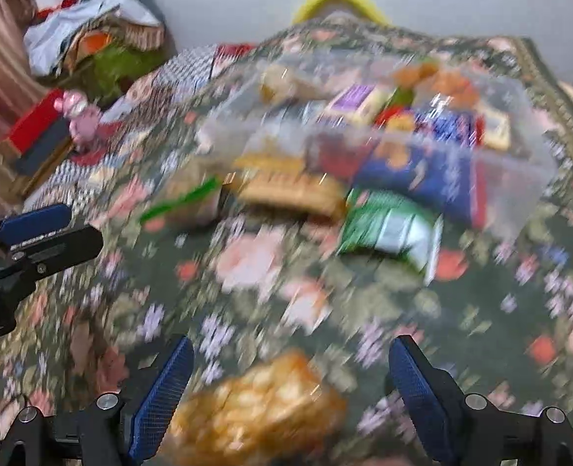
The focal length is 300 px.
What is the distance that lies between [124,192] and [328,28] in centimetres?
44.6

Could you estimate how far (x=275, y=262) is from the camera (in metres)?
0.209

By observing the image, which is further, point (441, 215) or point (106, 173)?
point (106, 173)

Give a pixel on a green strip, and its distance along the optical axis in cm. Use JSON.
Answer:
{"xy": [201, 192], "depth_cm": 22.5}

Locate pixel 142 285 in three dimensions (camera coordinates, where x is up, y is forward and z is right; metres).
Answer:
(-0.041, 0.232, -0.120)

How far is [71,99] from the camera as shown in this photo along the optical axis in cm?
73.3

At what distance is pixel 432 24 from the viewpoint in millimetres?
1019

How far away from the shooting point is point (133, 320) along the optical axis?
20.6 centimetres

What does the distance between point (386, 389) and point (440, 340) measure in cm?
4.2

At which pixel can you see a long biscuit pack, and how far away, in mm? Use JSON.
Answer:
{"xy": [294, 190], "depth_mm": 207}

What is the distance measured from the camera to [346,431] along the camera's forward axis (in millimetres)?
124

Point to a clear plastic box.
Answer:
(530,168)

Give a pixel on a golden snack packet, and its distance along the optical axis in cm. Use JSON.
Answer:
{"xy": [254, 420], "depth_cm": 10.3}

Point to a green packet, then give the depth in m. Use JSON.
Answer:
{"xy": [392, 232], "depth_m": 0.176}

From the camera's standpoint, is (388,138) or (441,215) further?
(441,215)

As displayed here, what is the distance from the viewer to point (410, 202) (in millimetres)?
206

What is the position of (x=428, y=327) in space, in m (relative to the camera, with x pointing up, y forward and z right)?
(-0.052, 0.156, 0.082)

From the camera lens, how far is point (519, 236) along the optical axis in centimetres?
18.1

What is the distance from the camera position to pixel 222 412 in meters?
0.108

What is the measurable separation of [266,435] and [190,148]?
0.320m

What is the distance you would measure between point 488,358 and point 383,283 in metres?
0.081

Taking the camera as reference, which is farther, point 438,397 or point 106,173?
point 106,173
